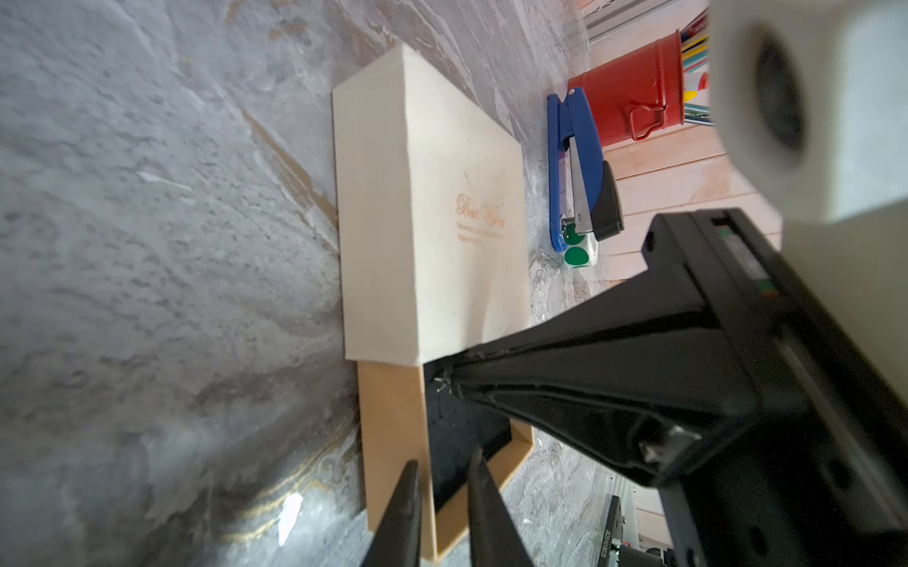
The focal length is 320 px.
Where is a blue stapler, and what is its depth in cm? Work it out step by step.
Location: (594, 221)
Endpoints: (561, 100), (588, 236)
Apparent size = √((588 − 561)² + (236 − 100)²) = 139 px
Physical size ≈ 13.7 cm
Depth = focal length × physical size / apparent size = 320 × 13.7 / 139 = 31.5 cm
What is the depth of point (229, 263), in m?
0.086
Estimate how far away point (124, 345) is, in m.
0.069
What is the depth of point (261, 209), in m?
0.094
